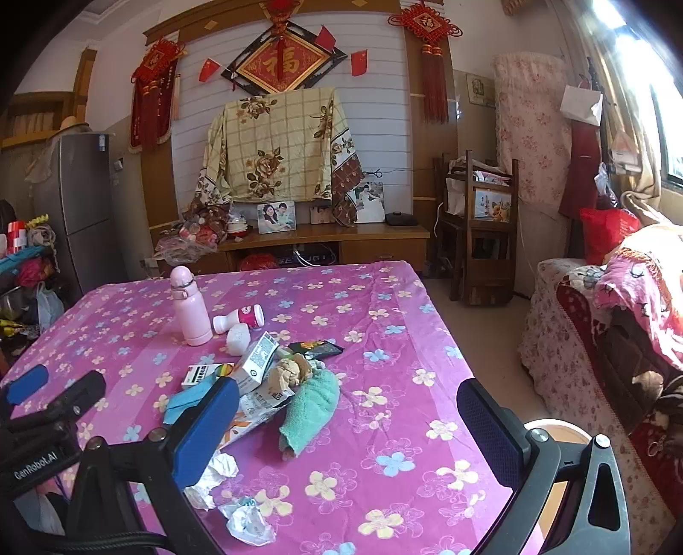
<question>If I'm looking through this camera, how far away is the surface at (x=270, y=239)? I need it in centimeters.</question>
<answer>I'd estimate 148.0 cm.</answer>
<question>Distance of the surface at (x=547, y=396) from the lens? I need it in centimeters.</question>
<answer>Estimated at 72.4 cm.</answer>
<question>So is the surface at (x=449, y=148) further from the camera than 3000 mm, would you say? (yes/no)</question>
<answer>no</answer>
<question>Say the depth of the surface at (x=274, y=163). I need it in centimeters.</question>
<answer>146.4 cm, roughly.</answer>
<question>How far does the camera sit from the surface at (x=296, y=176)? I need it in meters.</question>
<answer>1.523 m from the camera.</answer>
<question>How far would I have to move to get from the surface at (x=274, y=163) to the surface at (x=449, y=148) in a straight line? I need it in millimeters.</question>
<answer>Best guess: 1203 mm.</answer>
